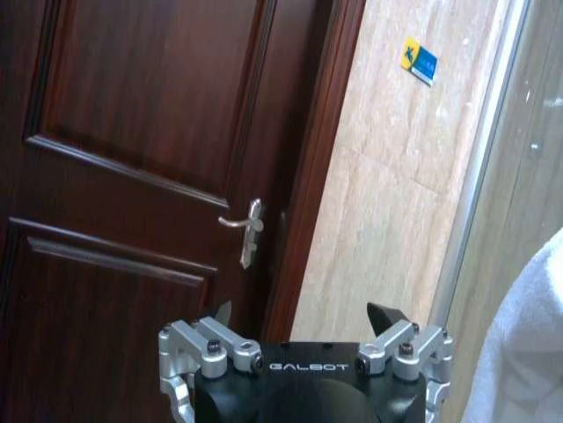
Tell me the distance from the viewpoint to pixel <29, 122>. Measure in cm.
57.3

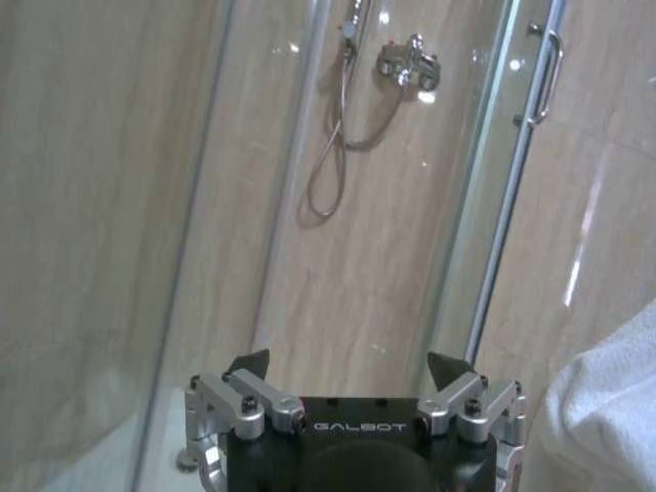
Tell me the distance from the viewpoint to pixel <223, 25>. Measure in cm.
32.4

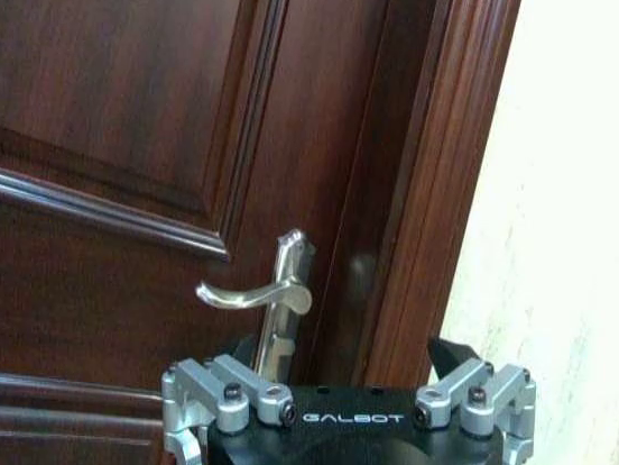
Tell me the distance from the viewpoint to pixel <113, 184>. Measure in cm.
34.5

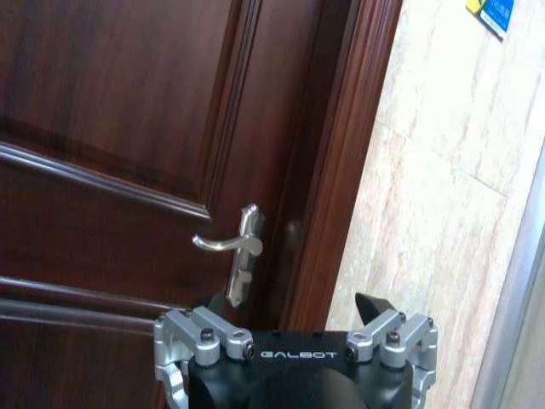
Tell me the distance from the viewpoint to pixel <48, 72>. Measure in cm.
37.0

